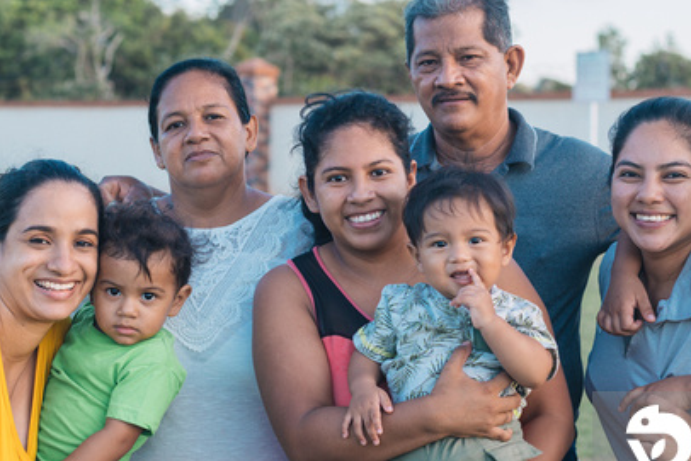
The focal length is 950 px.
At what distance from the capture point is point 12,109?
2185 centimetres

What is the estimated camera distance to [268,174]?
18.1 m

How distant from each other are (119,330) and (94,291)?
0.11m

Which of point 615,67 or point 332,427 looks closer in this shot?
point 332,427

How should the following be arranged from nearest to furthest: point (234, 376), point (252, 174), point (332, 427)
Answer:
point (332, 427)
point (234, 376)
point (252, 174)

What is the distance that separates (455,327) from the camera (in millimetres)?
1952

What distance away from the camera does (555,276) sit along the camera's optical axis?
261 centimetres

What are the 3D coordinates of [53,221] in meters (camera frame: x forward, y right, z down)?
(1.90, -0.59, -0.02)

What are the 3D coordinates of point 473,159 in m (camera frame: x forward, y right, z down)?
(2.68, 0.36, -0.20)

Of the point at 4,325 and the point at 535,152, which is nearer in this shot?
the point at 4,325

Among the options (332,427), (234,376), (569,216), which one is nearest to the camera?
(332,427)

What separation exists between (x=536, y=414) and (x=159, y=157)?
116cm

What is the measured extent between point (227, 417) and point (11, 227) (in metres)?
0.65

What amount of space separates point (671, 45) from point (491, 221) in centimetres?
2326

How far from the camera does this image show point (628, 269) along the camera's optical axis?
2197mm

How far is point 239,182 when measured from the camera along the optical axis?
2.43m

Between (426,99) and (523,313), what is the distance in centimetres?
88

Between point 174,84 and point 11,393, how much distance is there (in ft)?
2.88

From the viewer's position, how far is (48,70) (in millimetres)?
29522

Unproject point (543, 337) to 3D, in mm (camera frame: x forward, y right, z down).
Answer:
(1911, 395, 213)

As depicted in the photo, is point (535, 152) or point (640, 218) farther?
point (535, 152)

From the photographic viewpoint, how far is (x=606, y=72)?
10006 mm

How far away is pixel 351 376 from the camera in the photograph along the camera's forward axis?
191 cm
